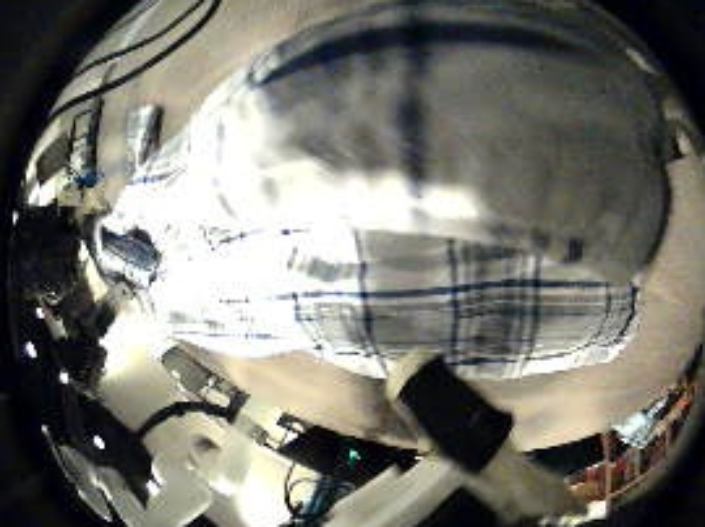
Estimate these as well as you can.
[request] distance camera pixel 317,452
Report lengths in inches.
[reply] 16 inches
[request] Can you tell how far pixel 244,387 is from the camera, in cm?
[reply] 32 centimetres
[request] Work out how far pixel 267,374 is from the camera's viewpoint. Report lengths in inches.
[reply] 9 inches
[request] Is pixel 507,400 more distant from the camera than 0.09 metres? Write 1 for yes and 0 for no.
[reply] 1
